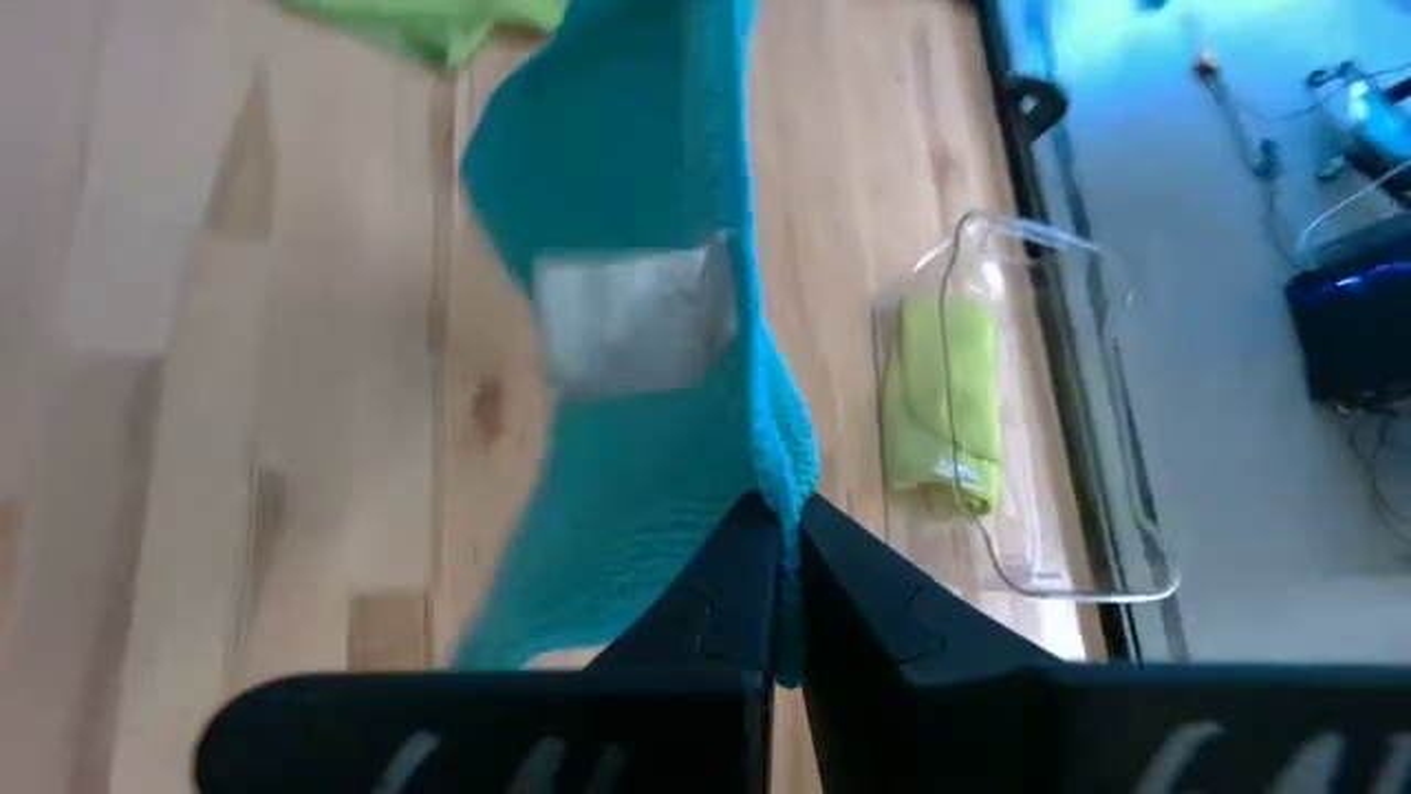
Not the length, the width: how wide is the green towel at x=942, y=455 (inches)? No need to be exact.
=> Probably around 3 in.
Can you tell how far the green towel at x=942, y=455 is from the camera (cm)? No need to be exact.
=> Approximately 53 cm.
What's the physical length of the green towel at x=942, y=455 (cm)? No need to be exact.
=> Around 17 cm, longest side.
